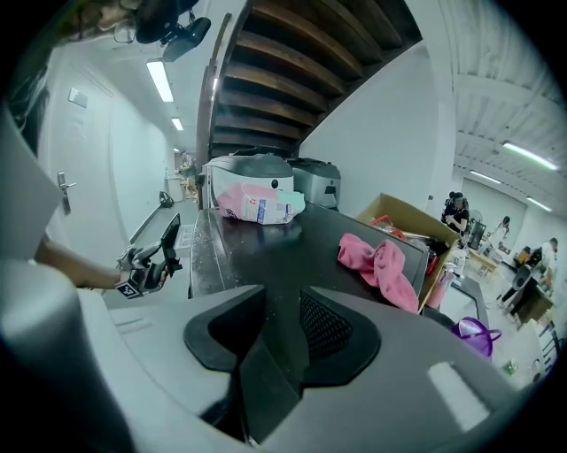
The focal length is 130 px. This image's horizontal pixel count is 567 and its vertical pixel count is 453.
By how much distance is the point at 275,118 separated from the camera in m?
1.318

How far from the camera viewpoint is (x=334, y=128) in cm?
130.2

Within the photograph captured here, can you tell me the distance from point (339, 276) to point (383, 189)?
3.978 ft

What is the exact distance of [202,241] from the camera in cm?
27.6

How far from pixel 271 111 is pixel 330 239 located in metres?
1.478

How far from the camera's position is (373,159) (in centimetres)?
104.5

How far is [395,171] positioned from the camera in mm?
906

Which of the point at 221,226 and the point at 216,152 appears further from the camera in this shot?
the point at 216,152

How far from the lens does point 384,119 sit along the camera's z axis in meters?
0.844

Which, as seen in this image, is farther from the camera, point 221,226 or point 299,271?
point 221,226

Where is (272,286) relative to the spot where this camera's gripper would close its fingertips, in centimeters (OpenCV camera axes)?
(-1.0, 4.1, 7.9)

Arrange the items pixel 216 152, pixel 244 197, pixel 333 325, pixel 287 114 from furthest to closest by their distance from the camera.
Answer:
pixel 216 152, pixel 287 114, pixel 244 197, pixel 333 325

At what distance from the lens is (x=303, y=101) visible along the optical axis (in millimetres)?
1107

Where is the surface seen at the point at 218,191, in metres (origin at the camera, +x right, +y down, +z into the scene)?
(-0.383, -0.180, 0.727)

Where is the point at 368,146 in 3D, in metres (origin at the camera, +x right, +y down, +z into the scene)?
(0.802, -0.718, 1.043)

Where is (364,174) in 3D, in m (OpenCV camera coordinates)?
(0.787, -0.466, 1.158)

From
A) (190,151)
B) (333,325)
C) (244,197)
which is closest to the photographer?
(333,325)

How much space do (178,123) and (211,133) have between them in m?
2.890

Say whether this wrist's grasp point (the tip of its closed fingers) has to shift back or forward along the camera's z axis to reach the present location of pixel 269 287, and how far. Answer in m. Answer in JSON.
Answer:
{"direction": "forward", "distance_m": 0.075}

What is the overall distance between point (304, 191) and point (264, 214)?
89.8 centimetres

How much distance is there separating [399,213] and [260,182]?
2.852ft

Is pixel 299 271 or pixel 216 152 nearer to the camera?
pixel 299 271

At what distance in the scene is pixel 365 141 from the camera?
105.7 cm

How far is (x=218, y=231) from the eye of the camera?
324mm

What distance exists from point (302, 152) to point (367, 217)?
1.505 m

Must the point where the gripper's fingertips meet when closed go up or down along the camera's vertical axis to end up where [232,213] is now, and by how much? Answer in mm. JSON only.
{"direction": "up", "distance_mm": 79}

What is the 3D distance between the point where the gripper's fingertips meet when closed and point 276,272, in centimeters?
11.1
